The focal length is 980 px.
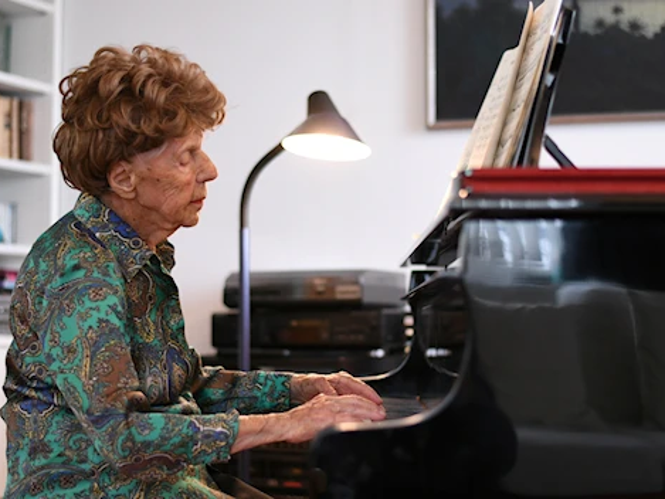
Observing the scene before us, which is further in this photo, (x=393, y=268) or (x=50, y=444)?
(x=393, y=268)

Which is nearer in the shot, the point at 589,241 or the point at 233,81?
the point at 589,241

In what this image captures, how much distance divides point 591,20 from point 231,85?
1415 mm

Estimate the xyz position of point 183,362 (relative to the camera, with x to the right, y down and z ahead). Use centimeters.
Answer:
(-26, 20, 172)

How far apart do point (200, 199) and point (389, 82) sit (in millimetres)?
2113

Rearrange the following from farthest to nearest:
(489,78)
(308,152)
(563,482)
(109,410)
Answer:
1. (489,78)
2. (308,152)
3. (109,410)
4. (563,482)

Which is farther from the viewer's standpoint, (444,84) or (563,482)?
(444,84)

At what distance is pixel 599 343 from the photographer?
1.16m

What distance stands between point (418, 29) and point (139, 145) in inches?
89.7

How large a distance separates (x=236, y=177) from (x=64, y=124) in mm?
2210

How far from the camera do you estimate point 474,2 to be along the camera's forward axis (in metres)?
3.64

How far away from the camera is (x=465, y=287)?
1.16 meters

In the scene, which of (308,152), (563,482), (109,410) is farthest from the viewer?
(308,152)

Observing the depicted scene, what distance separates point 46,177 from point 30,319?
2.57m

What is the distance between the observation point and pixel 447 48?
366 centimetres

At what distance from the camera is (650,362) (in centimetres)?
116

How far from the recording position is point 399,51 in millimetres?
3748

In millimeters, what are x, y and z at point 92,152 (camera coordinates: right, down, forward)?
(-397, -161, 1636)

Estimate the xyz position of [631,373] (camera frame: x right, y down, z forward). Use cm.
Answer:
(36, 15, 116)

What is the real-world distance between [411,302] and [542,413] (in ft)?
3.26

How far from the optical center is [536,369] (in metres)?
1.15

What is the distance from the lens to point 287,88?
3.87 meters

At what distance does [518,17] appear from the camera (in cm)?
358
